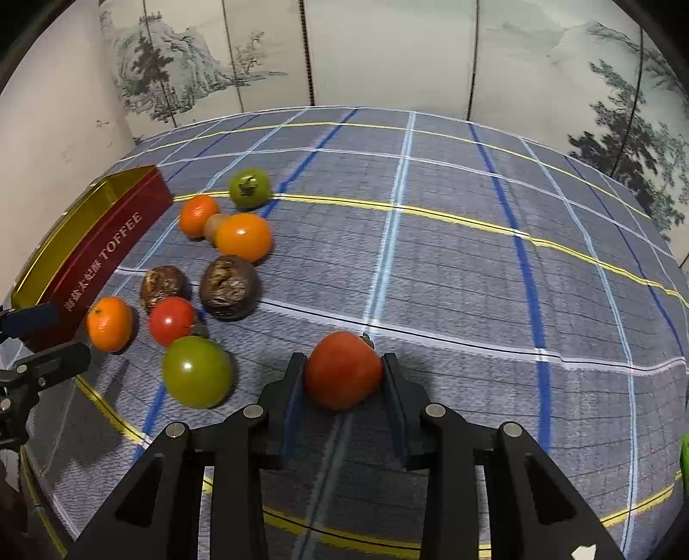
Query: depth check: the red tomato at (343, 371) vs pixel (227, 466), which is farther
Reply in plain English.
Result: The red tomato at (343, 371) is farther.
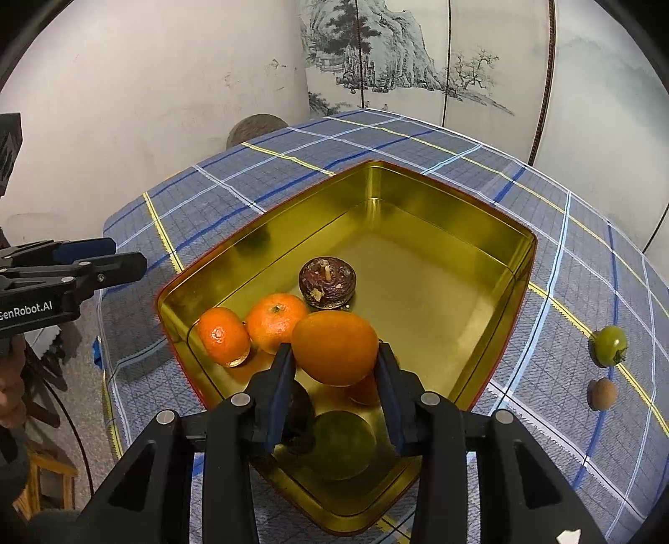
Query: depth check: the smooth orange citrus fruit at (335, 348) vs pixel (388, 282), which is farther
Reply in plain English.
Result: Pixel (388, 282) is farther.
